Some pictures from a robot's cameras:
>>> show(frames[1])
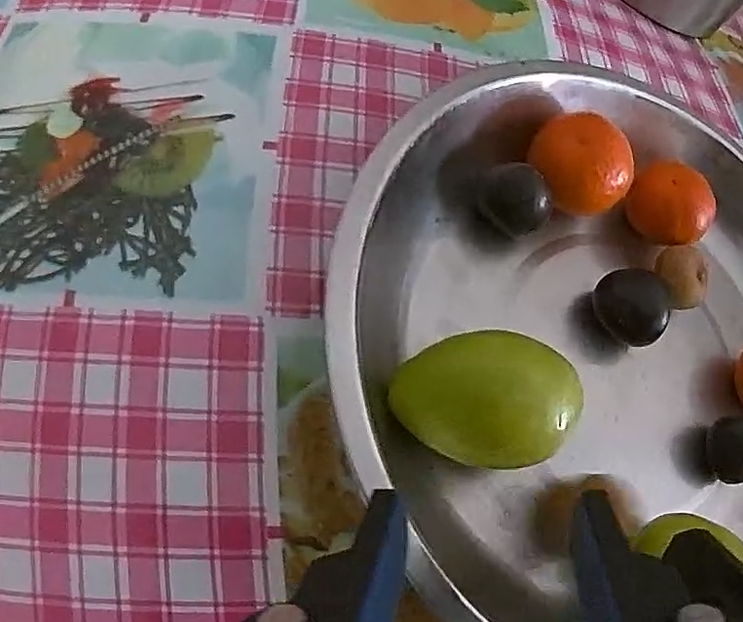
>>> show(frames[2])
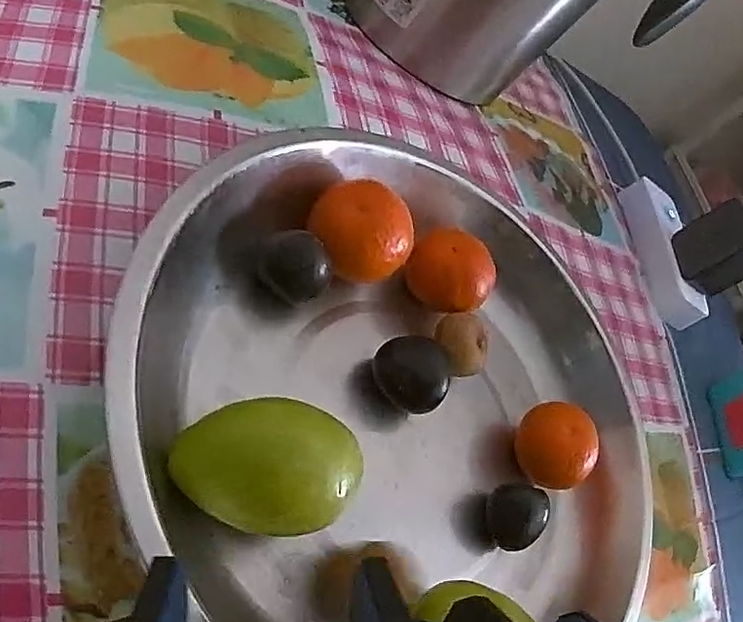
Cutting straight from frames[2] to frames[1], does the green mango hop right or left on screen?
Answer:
Right.
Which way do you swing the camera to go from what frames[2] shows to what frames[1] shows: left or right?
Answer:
Left.
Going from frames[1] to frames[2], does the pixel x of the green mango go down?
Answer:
Yes.
